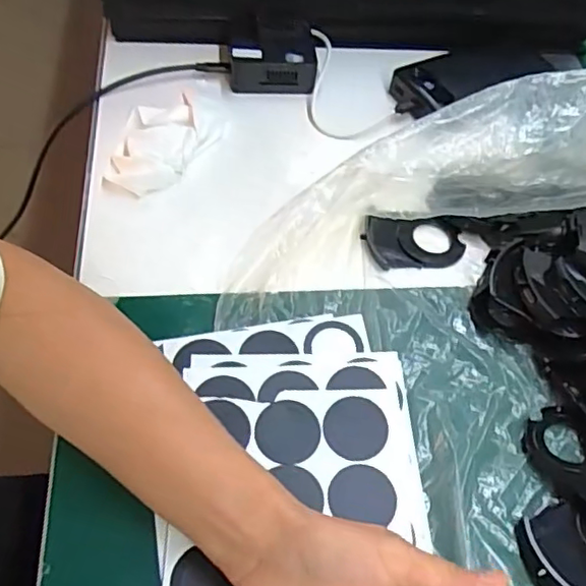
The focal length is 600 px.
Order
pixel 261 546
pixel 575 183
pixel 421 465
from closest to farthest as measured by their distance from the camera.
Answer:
pixel 261 546 < pixel 421 465 < pixel 575 183

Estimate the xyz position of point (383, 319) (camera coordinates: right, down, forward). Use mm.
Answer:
(63, 19, 424)

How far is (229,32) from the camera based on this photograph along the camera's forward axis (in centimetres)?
57.9

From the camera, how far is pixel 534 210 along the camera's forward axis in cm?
44.4

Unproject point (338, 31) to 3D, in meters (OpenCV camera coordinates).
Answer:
(0.044, -0.256, 0.591)

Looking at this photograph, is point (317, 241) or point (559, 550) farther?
point (317, 241)

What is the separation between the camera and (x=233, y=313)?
1.370 feet

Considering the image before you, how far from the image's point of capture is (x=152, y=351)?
1.145 feet

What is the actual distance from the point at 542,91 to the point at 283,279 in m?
0.23

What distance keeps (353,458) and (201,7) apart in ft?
1.41

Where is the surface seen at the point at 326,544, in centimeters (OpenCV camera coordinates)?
(1.5, 11.6, 27.8)

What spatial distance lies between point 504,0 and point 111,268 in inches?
17.92

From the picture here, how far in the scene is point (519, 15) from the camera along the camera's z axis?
1.971 ft

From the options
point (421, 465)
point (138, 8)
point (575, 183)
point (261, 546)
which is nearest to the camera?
point (261, 546)

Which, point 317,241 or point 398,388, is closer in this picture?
point 398,388

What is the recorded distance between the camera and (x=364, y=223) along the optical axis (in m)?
0.47

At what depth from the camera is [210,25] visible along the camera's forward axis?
22.57 inches

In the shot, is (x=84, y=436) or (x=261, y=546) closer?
(x=261, y=546)

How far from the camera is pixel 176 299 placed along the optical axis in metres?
0.42

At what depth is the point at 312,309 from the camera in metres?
0.42

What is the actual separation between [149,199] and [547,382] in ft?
1.05

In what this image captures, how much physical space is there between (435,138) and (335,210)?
0.287ft

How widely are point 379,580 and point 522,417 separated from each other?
0.17 meters
